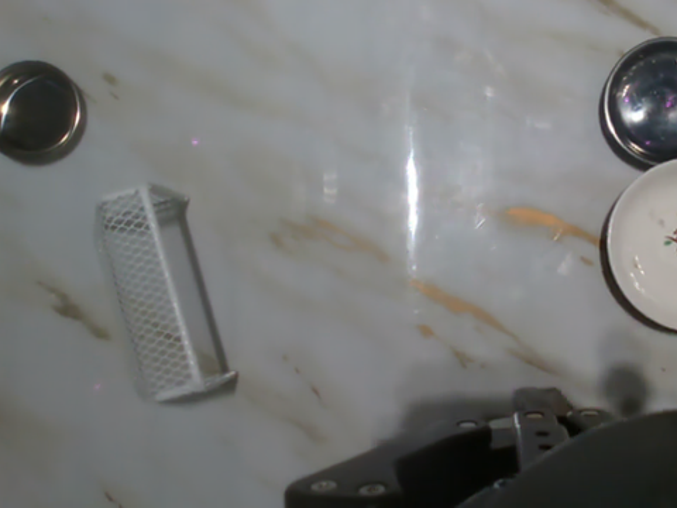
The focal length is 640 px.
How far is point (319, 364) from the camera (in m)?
0.390
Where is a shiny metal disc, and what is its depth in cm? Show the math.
Position in the image: (33, 103)
Endpoints: (11, 157), (55, 68)
Size in the image = sqrt((55 - 11)**2 + (157 - 68)**2) = 99 px
Actual size ~ 6.1 cm
Distance from the camera = focal length * actual size / size in the image = 640 * 6.1 / 99 = 39.4 cm
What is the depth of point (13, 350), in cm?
39.1
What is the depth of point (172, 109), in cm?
39.8
